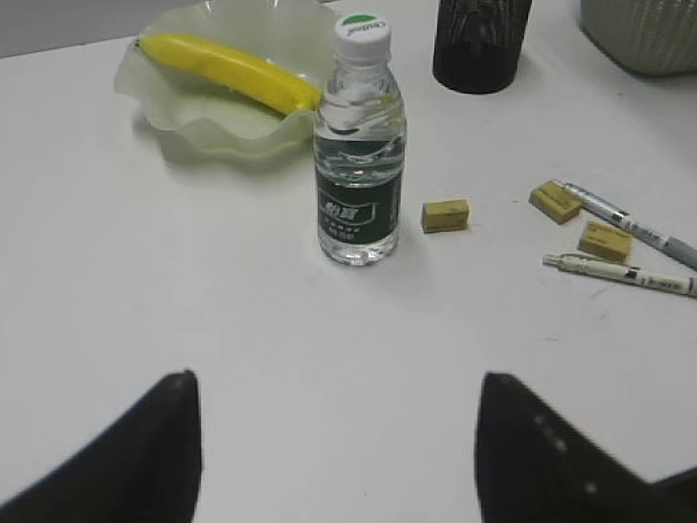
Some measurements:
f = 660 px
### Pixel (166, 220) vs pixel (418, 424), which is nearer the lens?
Pixel (418, 424)

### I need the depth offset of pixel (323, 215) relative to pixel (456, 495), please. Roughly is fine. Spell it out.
Eighty-two millimetres

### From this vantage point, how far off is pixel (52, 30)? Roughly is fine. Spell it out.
Six hundred forty millimetres

